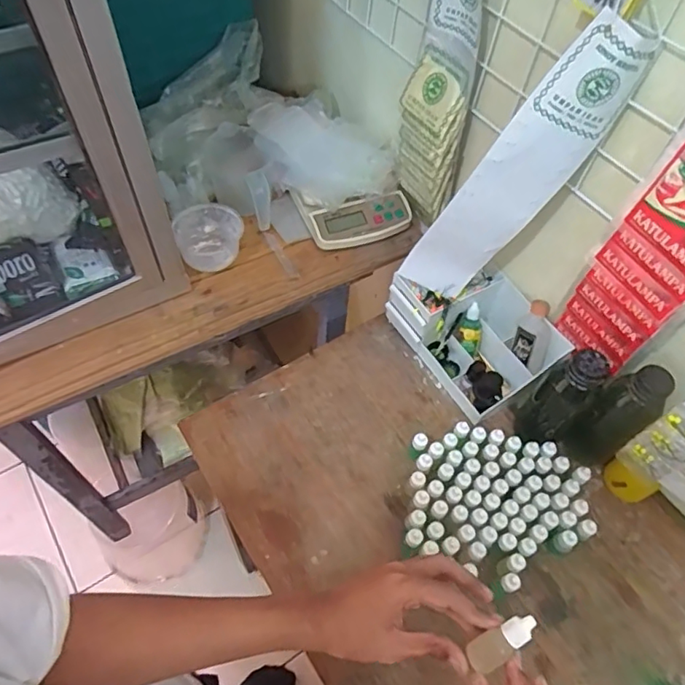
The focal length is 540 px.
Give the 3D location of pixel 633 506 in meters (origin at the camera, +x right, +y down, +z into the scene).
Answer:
(0.380, 0.214, 0.712)

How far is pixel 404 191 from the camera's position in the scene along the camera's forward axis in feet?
2.74

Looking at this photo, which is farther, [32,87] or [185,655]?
[32,87]

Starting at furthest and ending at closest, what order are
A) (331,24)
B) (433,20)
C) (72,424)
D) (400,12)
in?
(72,424) > (331,24) > (400,12) > (433,20)

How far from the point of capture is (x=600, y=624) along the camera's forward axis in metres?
0.64

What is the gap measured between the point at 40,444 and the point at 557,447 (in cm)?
70.9

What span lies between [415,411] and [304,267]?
261mm

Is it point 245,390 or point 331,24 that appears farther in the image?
point 331,24

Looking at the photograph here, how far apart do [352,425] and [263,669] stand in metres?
0.76

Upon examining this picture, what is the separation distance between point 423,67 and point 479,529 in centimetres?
56.7

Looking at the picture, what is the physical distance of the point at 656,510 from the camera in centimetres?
71.4

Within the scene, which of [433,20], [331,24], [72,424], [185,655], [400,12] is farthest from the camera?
[72,424]

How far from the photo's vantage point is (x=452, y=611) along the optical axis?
1.365ft

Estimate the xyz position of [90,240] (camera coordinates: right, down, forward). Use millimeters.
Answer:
(-319, -130, 690)

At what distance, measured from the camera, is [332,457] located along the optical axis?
2.385 feet

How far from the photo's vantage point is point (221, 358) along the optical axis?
1.15 metres

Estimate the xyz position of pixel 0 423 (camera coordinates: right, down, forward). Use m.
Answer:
(-0.407, 0.096, 0.648)

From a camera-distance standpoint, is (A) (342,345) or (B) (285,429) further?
(A) (342,345)

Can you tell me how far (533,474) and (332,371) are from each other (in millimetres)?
303

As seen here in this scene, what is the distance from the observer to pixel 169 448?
3.594 ft

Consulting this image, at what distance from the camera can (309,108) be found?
2.792 feet

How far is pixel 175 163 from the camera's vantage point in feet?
2.70

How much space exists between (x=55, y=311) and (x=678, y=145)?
26.66 inches
